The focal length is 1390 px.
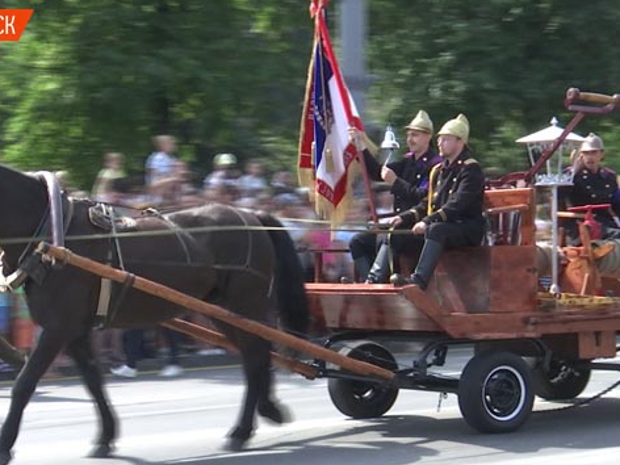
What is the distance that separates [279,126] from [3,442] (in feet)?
46.6

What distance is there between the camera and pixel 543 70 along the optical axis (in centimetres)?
2278

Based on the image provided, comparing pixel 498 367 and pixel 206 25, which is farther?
pixel 206 25

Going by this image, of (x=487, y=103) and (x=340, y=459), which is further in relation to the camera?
(x=487, y=103)

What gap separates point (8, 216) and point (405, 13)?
1593 cm

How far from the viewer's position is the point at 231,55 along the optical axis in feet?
65.8

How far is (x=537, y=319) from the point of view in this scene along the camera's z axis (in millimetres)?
9777

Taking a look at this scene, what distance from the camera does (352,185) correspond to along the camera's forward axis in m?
10.6

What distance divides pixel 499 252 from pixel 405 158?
1.35 meters

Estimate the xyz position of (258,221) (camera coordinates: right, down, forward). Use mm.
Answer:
(-367, -79, 9847)

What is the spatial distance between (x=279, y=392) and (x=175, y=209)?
11.3 feet

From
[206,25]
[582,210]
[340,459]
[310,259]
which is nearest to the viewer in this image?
[340,459]

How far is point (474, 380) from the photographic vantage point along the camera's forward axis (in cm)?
951

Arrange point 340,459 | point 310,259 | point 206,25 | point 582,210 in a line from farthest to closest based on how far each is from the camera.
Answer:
point 206,25, point 310,259, point 582,210, point 340,459

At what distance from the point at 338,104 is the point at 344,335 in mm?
1761

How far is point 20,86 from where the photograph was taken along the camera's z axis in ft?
69.5

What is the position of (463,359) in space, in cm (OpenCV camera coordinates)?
(172, 143, 1572)

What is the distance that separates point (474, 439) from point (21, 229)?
342 cm

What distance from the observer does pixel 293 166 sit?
24170 mm

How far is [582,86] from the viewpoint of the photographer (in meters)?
23.1

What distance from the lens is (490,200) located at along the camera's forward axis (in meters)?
9.91

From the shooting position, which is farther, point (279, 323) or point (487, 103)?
point (487, 103)

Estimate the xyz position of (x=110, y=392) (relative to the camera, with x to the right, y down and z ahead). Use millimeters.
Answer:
(-1838, 1474, 12839)
